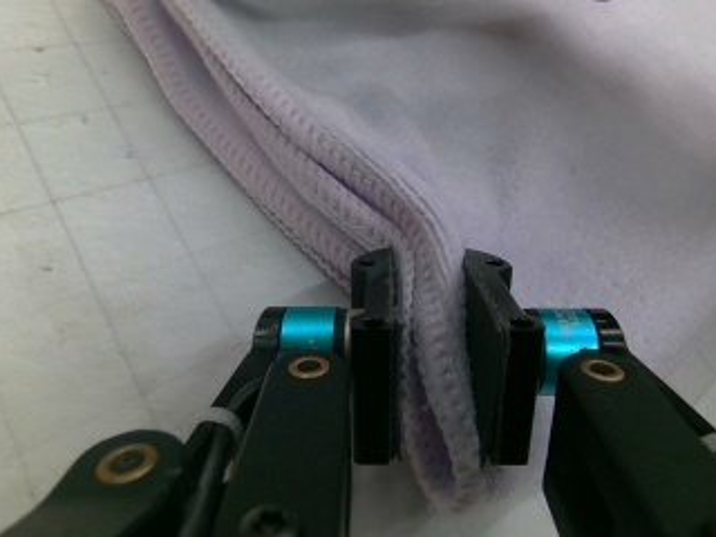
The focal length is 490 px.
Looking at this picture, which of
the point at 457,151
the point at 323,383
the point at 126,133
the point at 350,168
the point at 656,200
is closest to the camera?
the point at 323,383

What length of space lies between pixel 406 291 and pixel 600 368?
3.6 cm

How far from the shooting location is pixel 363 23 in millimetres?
161

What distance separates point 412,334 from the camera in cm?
9.0

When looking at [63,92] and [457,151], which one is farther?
[457,151]

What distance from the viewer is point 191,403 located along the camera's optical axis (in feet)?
0.310

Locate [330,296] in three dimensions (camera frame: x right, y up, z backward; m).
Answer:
(-0.006, -0.006, -0.100)

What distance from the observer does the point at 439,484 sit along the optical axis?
8.4cm

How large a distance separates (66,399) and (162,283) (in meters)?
0.028

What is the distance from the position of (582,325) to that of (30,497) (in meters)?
0.094

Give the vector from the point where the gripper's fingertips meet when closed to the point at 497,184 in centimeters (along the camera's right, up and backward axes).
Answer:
(2.6, 3.2, -2.8)

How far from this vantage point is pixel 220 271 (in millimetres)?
110

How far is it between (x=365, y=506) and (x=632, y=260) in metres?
0.114

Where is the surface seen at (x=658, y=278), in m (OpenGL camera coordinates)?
(0.097, -0.003, -0.152)

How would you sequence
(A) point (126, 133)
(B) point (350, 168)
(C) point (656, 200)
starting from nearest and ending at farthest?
1. (B) point (350, 168)
2. (A) point (126, 133)
3. (C) point (656, 200)

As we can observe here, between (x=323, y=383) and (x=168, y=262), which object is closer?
(x=323, y=383)

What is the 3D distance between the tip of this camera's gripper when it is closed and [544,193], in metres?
0.065

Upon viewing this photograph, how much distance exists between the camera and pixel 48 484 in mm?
82

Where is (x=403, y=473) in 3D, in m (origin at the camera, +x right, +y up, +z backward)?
(0.008, -0.036, -0.085)

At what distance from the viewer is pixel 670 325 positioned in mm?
138

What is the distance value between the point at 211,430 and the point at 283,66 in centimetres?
10.0

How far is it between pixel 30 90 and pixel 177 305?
0.067 m

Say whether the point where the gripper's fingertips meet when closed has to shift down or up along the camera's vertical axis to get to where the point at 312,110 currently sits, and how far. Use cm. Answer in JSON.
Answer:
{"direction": "up", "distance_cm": 4.0}

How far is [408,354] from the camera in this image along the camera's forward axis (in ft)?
0.291

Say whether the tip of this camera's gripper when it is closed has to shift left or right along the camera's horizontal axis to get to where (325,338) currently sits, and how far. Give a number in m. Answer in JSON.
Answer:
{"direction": "left", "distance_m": 0.020}

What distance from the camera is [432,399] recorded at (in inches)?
3.39

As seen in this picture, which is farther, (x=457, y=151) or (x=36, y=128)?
(x=457, y=151)
